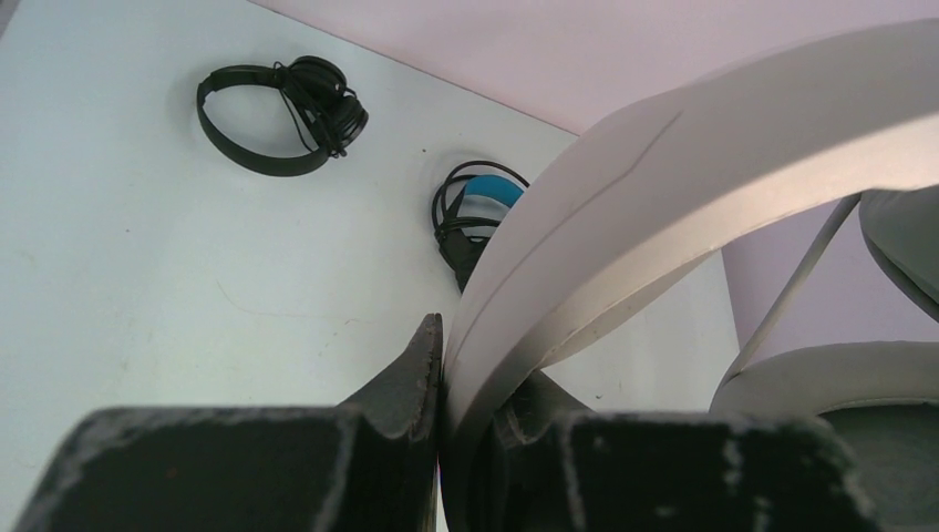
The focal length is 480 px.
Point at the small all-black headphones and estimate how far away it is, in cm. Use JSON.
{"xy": [311, 85], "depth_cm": 54.6}
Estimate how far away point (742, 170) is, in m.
0.061
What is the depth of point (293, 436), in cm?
3.3
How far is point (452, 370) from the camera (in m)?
0.093
